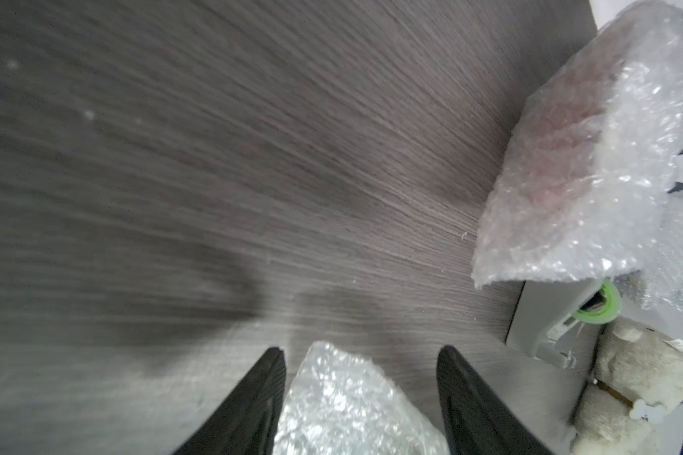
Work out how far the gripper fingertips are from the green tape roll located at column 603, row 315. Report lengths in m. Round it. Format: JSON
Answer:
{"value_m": 0.25}
